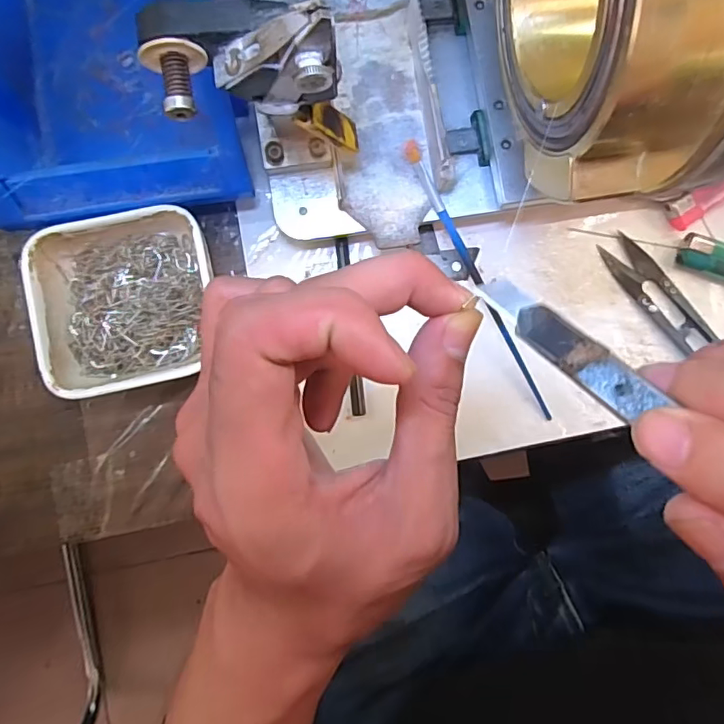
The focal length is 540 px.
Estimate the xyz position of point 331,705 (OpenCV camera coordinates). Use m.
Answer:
(-0.019, 0.251, 0.449)

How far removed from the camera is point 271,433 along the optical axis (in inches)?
4.95

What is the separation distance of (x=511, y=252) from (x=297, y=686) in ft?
0.715

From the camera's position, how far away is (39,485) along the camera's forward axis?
0.292m

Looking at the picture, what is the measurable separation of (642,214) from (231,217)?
0.231m

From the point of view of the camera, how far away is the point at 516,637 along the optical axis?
0.397 m

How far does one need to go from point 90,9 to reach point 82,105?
0.052m

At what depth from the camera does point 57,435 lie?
290 mm

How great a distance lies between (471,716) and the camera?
0.378 metres

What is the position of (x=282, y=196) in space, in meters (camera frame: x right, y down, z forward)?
(-0.039, -0.086, 0.264)

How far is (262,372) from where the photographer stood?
12.0cm

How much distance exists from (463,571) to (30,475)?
284mm

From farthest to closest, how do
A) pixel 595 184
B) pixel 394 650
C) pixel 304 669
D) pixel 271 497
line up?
pixel 394 650, pixel 304 669, pixel 595 184, pixel 271 497

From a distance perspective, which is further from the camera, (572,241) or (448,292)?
(572,241)

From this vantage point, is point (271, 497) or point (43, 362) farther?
point (43, 362)

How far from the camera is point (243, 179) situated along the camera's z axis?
9.99 inches

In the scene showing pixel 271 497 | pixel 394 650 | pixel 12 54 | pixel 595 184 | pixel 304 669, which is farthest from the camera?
pixel 394 650

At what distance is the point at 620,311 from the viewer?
0.291 meters

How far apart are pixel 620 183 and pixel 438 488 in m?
0.102

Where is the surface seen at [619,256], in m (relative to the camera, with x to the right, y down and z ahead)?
(0.146, -0.061, 0.288)

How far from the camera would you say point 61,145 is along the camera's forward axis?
27.7 cm

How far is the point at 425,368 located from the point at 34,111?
0.857 ft

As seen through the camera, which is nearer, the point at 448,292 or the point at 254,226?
the point at 448,292
